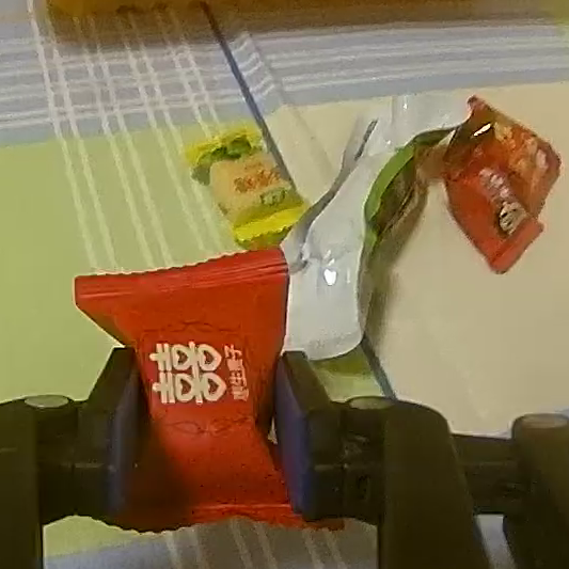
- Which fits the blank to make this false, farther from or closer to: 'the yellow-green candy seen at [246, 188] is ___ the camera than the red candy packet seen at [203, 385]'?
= closer to
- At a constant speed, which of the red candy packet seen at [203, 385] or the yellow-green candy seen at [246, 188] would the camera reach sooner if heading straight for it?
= the red candy packet
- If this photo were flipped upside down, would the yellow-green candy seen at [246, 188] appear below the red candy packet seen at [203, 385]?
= yes
